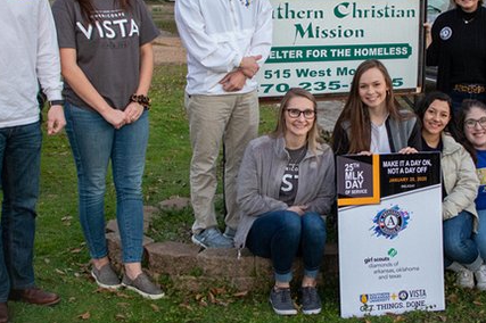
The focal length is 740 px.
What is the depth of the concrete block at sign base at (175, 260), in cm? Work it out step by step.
Endpoints: (146, 254), (198, 254)
Actual size: about 31.0 cm
Size in pixels = 198 - 146 = 52 px
Distance = focal length * actual size / size in pixels = 740 * 31.0 / 52 = 441.2 cm
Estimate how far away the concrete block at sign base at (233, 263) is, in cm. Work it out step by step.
Endpoints: (197, 261), (261, 261)
Actual size: about 37.2 cm
Size in pixels = 261 - 197 = 64 px
Distance = focal length * actual size / size in pixels = 740 * 37.2 / 64 = 430.1 cm
